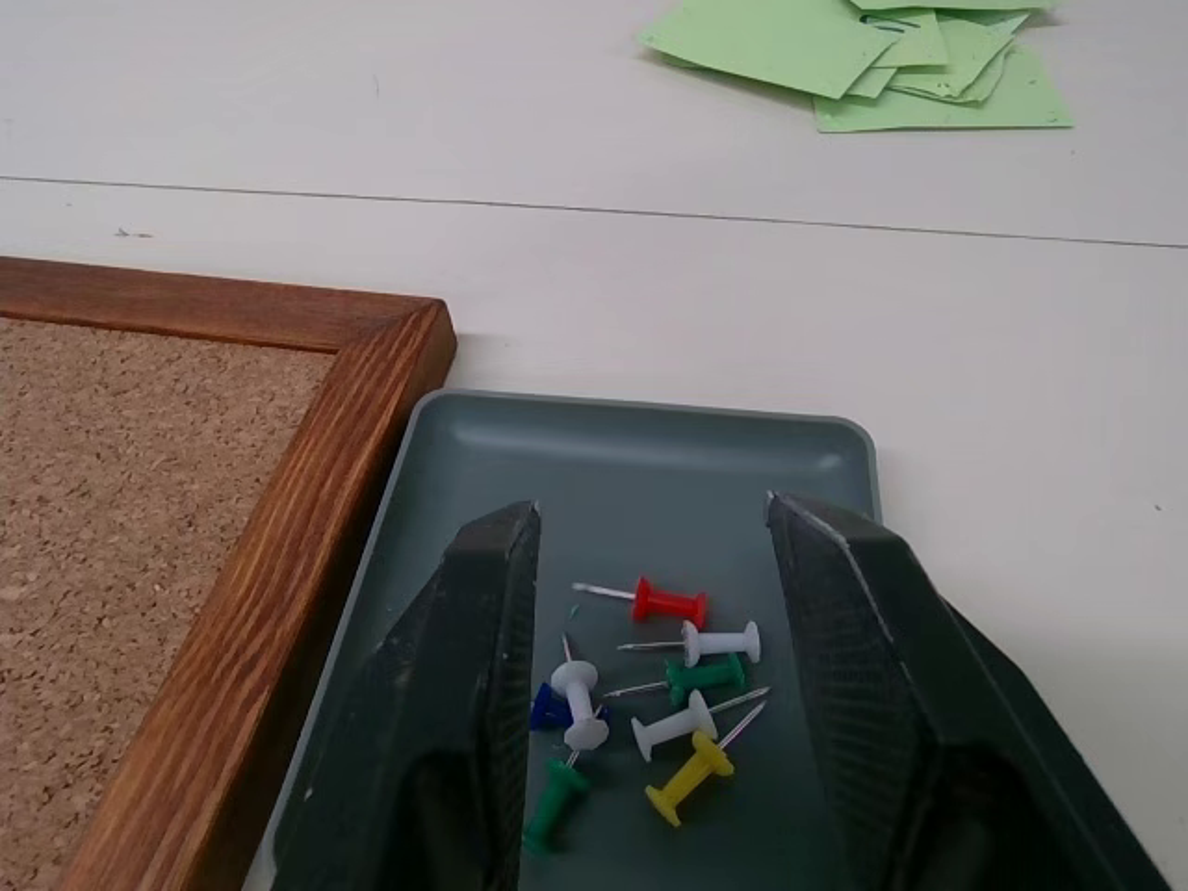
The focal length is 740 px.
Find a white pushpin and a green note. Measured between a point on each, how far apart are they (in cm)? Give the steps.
White pushpin: pixel (576, 676), depth ≈ 13.0 cm
Green note: pixel (1025, 101), depth ≈ 24.1 cm
Difference across the image ≈ 21.5 cm
Depth difference = 24.1 − 13.0 = 11.1 cm
Total distance = √(difference across the image² + depth difference²) = √(21.5² + 11.1²) = 24.2 cm
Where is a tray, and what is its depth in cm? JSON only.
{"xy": [658, 472], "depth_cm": 15.8}
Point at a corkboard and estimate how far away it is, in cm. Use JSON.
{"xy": [142, 440], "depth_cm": 14.9}
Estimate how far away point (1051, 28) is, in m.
0.268
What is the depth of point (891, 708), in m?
0.063
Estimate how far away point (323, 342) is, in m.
0.162
